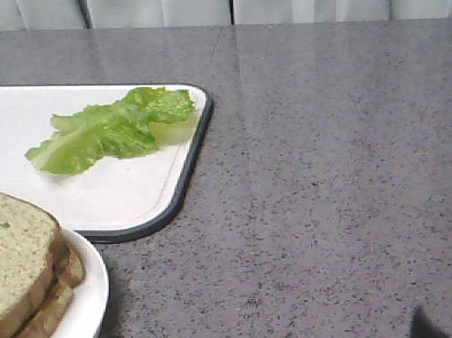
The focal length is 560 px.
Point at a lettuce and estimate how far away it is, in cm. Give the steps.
Location: (90, 134)
Edge pixels: (27, 158), (193, 103)
Size in the image = sqrt((193 - 27)^2 + (158 - 103)^2) = 175 px
True size: about 15.2 cm
Distance = focal length * true size / size in the image = 560 * 15.2 / 175 = 48.6 cm
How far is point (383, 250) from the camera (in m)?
0.389
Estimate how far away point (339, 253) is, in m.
0.388
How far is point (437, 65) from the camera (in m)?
0.606
